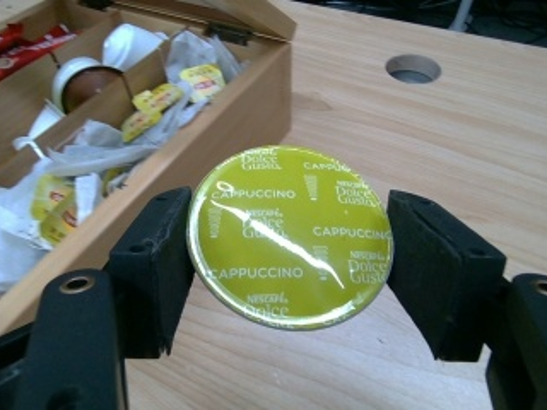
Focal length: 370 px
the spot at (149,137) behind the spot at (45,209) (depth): 46 millimetres
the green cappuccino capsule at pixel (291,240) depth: 80 millimetres
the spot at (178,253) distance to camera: 81 millimetres
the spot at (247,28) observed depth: 247 millimetres
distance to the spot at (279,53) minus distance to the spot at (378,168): -37 millimetres
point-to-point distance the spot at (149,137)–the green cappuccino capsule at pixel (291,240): 160 millimetres
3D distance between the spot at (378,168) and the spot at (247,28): 134 millimetres
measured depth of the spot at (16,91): 240 millimetres
